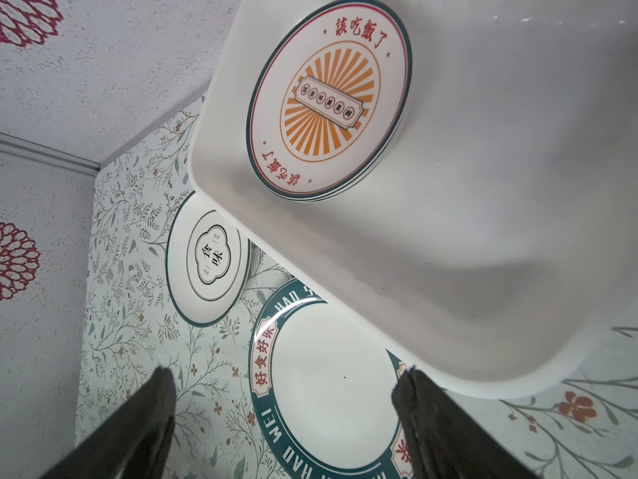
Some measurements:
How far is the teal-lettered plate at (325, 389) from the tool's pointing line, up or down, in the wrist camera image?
In the gripper frame, the vertical correction needed to align with the teal-lettered plate at (325, 389) is 15.3 cm down.
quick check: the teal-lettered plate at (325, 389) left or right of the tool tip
With the gripper as reference, the teal-lettered plate at (325, 389) sits to the right.
